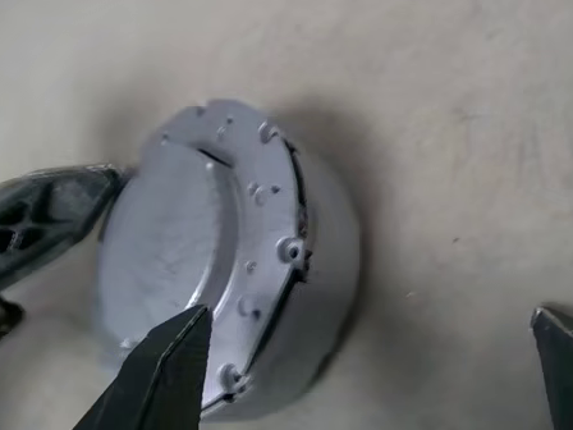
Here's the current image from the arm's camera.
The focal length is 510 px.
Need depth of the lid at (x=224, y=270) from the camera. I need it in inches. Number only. 4.6
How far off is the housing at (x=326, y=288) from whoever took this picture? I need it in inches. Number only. 4.5
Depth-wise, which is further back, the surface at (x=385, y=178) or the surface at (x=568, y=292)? surface at (x=385, y=178)
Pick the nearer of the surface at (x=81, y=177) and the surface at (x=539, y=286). surface at (x=539, y=286)
